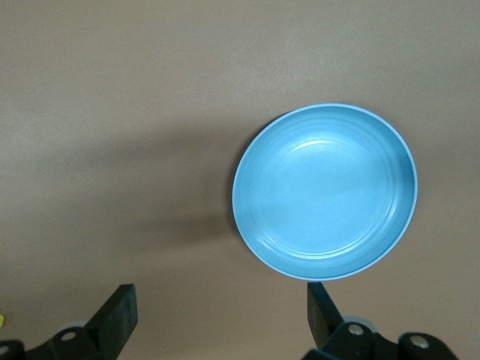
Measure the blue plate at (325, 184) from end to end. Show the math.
Actual span ≈ 19.5 cm
Edge pixels: (234, 214), (415, 169)
Apparent span = √((415 − 234)² + (214 − 169)²) = 187 px
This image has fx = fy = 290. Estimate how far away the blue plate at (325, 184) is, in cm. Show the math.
Distance from the camera = focal length × actual span / apparent span = 290 × 19.5 / 187 = 30.2 cm
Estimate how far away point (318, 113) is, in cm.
29.8
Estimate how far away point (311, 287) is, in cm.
14.1
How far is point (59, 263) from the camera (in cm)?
35.6
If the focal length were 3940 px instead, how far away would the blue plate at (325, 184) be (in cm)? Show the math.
Distance from the camera = focal length × actual span / apparent span = 3940 × 19.5 / 187 = 410.9 cm
